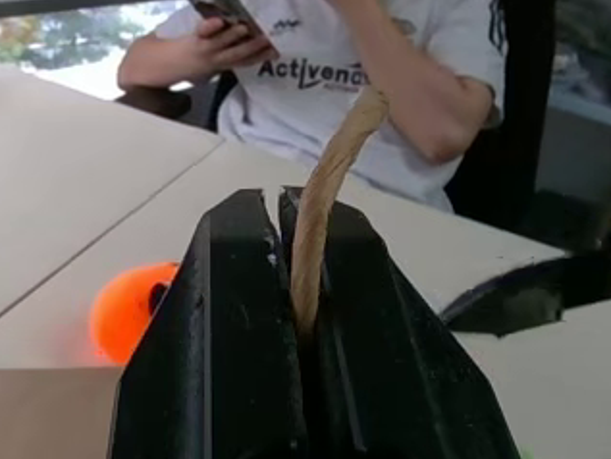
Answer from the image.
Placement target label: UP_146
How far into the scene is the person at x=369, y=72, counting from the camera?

In camera coordinates, the person at x=369, y=72 has a depth of 98.5 cm.

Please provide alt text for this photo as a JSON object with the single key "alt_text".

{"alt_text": "A black gripper holds a thin brown twisted strip above a pale table, with a seated person in a white shirt in the background."}

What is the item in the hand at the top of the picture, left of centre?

It appears to be a mobile phone.

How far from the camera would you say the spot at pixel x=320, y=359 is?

The depth of the spot at pixel x=320, y=359 is 6.7 cm.

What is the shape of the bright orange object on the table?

Rounded, like a ball

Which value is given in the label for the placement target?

UP_146

